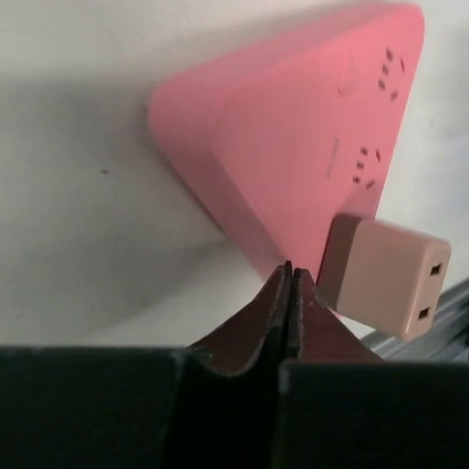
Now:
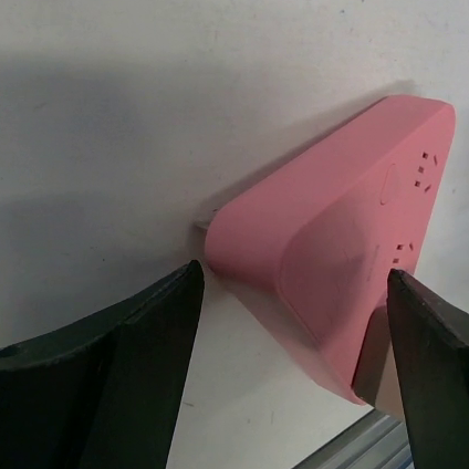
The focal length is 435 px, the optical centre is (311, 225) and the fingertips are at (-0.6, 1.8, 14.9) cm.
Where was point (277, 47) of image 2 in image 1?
out of view
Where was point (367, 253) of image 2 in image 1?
[325, 144]
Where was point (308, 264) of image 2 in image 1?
[252, 129]
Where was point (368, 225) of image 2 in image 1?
[324, 108]
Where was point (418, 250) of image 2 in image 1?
[387, 164]
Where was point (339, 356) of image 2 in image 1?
[294, 250]
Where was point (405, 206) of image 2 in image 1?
[368, 106]
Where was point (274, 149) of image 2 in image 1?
[231, 41]
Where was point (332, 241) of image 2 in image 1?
[281, 113]
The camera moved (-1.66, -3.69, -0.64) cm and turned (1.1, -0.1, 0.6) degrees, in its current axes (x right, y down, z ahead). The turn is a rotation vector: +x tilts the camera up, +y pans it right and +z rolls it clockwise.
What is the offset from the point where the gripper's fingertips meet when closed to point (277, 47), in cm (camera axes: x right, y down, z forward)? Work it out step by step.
Match in image 1: out of view, so can't triangulate
Depth by eye: about 16.4 cm
Right of the camera = (x - centre x) * depth / focal length = (277 - 311) * 16.4 / 435 = -1.3 cm
Down from the camera = (y - centre y) * depth / focal length = (47 - 225) * 16.4 / 435 = -6.7 cm
Offset = (right, down, depth) - fingertips = (-1.3, -6.7, 16.4) - (-0.6, 1.8, 14.9) = (-0.7, -8.5, 1.5) cm
Would the fingertips close on that exact spot? no
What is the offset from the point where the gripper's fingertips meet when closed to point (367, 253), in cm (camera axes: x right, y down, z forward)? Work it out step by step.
Match in image 1: (325, 144)
Lens distortion: small
Without the rotation = (325, 144) rotated by (-1.1, 0.1, -0.6) degrees = (325, 152)
Disparity in y = 152 - 253 = -101 px
Pixels from centre = 152 - 225 = -73 px
Depth = (focal length * move down - pixels from centre * move ahead) / disparity = (435 * (-3.69) - (-73) * (-0.64)) / (-101) = (-1605.15 - 46.72) / (-101) = -1651.87 / (-101) = 16.4 cm
Right of the camera = (x - centre x) * depth / focal length = (367 - 311) * 16.4 / 435 = 2.1 cm
Down from the camera = (y - centre y) * depth / focal length = (253 - 225) * 16.4 / 435 = 1.1 cm
Offset = (right, down, depth) - fingertips = (2.1, 1.1, 16.4) - (-0.6, 1.8, 14.9) = (2.7, -0.7, 1.5) cm
Would the fingertips close on that exact spot? maybe
